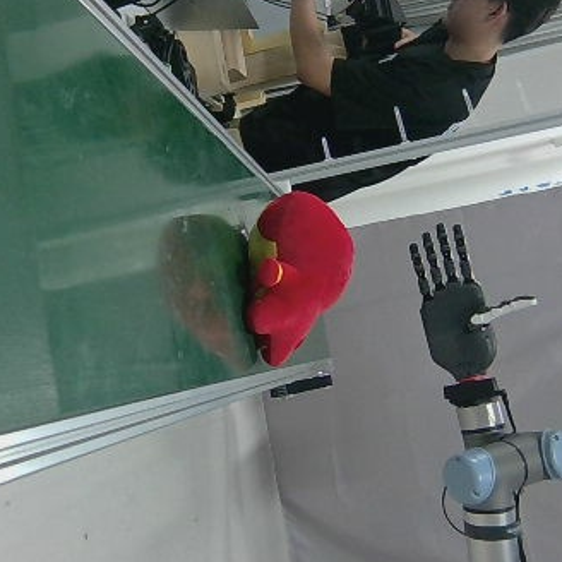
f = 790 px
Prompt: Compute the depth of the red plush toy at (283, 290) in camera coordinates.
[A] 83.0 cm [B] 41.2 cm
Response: A

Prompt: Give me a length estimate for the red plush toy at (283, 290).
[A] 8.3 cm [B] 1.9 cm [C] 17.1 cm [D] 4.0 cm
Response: C

